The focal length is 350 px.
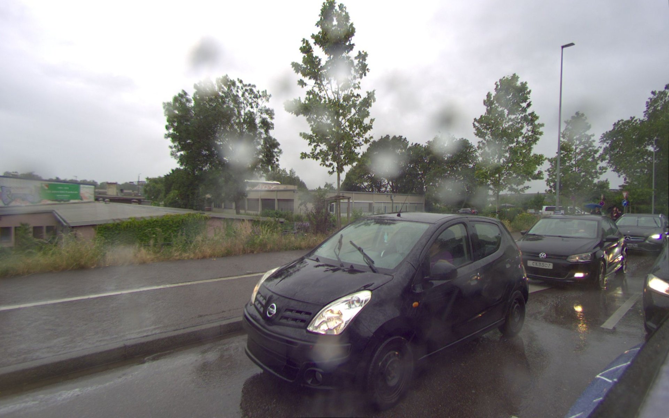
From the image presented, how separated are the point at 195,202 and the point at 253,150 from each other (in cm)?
2626

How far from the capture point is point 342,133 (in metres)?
13.6

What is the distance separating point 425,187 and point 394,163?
325 inches

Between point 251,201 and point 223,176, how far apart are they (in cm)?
2377

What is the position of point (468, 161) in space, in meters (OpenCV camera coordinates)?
(25.21, -7.60, 63.22)

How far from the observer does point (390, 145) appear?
73.0 m

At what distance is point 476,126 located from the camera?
2056cm

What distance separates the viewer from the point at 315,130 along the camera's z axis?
11.2m

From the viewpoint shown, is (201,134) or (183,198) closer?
(201,134)

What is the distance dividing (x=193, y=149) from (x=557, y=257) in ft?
95.8

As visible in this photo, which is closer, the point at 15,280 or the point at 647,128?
the point at 15,280

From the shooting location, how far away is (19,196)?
42.8 m

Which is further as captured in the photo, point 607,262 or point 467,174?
point 467,174

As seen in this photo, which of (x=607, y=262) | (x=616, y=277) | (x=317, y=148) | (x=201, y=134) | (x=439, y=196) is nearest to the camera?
(x=607, y=262)

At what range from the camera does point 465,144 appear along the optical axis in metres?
64.1

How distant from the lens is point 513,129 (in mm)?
19010

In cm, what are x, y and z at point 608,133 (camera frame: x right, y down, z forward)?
(4192, -1041, 5212)

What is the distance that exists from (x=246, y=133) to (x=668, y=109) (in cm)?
5242

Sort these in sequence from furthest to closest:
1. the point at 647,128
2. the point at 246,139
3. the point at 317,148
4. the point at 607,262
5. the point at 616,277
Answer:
the point at 647,128 > the point at 246,139 > the point at 317,148 > the point at 616,277 > the point at 607,262

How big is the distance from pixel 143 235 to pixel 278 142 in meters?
21.5

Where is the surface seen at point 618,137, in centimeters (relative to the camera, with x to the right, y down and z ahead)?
(3982, -893, 4768)

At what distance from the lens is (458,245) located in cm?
384

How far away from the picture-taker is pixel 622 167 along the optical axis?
48.0 metres
